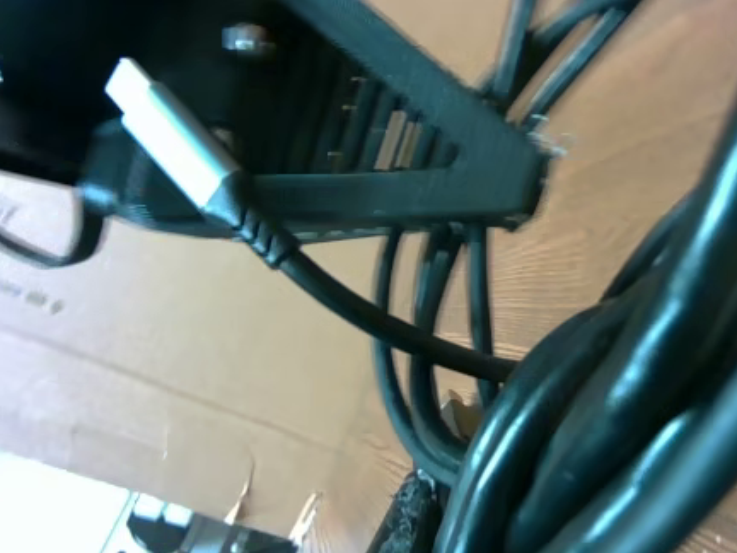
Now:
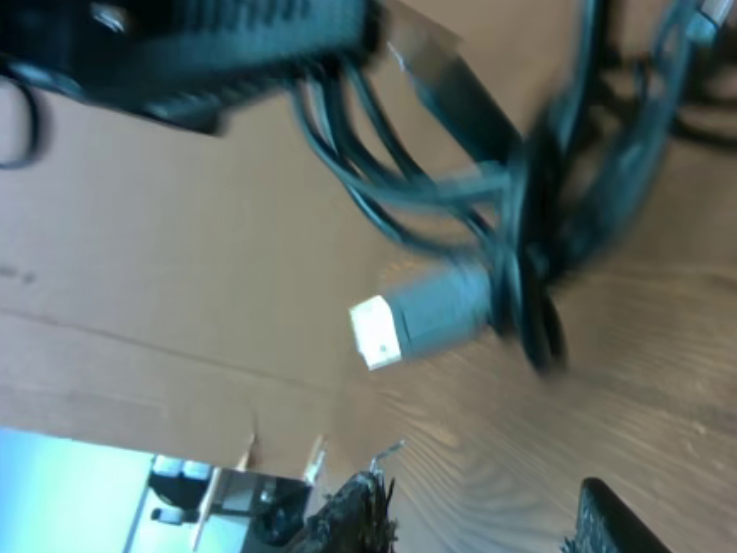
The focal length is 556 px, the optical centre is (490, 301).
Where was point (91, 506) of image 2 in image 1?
[54, 540]
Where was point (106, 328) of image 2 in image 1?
[121, 363]
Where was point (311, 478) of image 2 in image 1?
[298, 538]
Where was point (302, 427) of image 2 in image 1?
[297, 483]
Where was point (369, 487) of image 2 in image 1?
on the gripper
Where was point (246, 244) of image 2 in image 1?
[269, 296]
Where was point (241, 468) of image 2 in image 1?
[230, 519]
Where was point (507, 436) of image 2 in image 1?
hidden
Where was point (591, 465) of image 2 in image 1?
out of view
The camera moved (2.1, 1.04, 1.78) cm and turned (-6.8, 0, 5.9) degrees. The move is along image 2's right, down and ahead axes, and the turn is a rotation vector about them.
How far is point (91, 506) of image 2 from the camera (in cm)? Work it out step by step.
In image 1: (54, 540)
Lens distortion: small
Without the rotation = (54, 540) rotated by (6.8, 0, -5.9) degrees = (97, 506)
Shift in x = 97 - 91 = 6 px, too small to triangulate
Depth by eye: about 324.5 cm
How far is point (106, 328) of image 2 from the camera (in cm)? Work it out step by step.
In image 1: (121, 363)
Lens distortion: small
Without the rotation = (121, 363) rotated by (6.8, 0, -5.9) degrees = (130, 334)
Shift in x = 130 - 106 = 24 px
Pixels from centre = 130 - 490 = -360 px
Depth = (focal length * move right - pixels from centre * move ahead) / shift = (556 * 2.1 - (-360) * 1.78) / 24 = (1167.6 - (-640.8)) / 24 = 1808.4 / 24 = 75.4 cm
